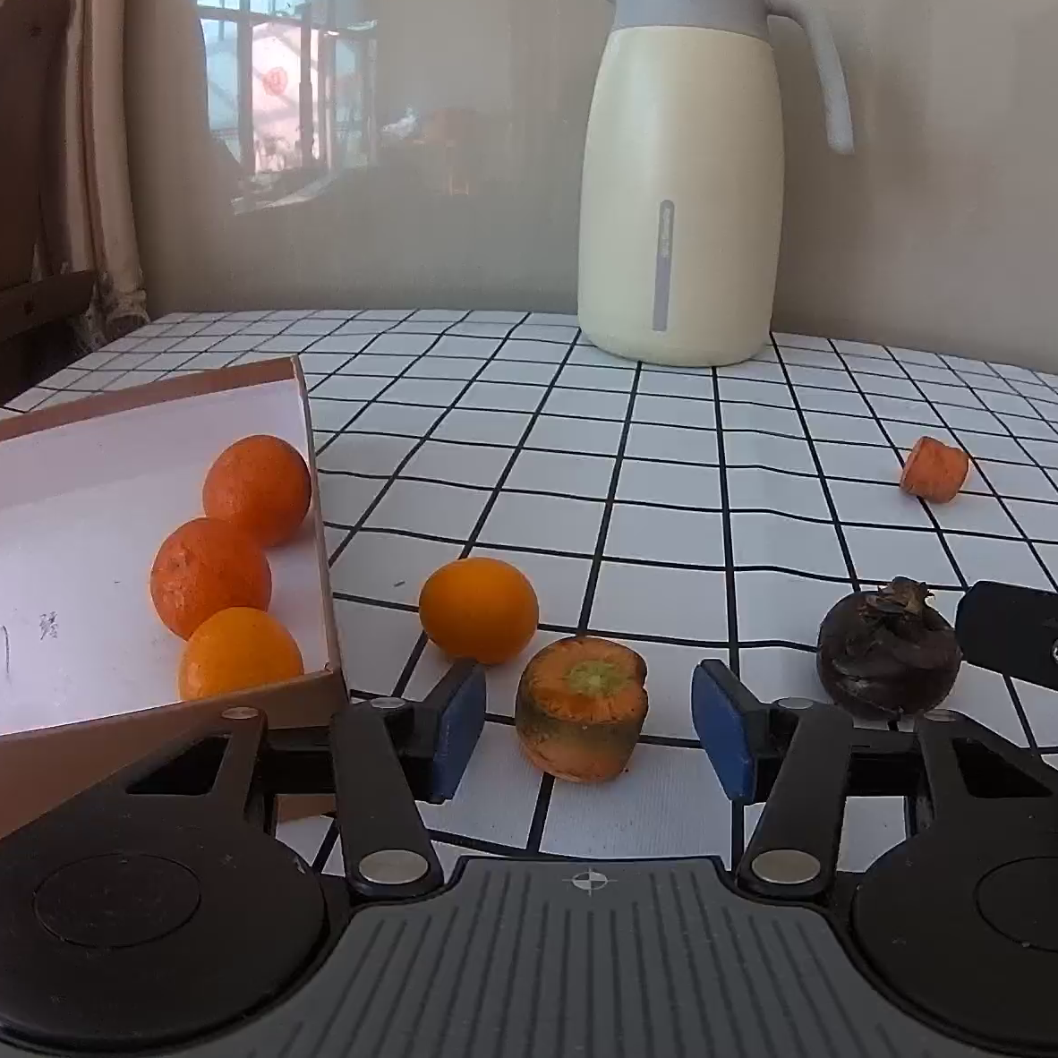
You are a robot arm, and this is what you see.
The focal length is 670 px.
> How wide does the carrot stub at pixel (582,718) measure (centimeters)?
For the carrot stub at pixel (582,718), the width is 2.9 centimeters.
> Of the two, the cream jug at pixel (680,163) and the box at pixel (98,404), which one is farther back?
Of the cream jug at pixel (680,163) and the box at pixel (98,404), the more distant from the viewpoint is the cream jug.
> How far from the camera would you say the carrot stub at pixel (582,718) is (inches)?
Relative to the camera, the carrot stub at pixel (582,718) sits at a depth of 5.5 inches.
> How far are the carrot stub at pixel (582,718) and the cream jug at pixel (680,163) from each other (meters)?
Between the carrot stub at pixel (582,718) and the cream jug at pixel (680,163), the distance is 0.323 meters.
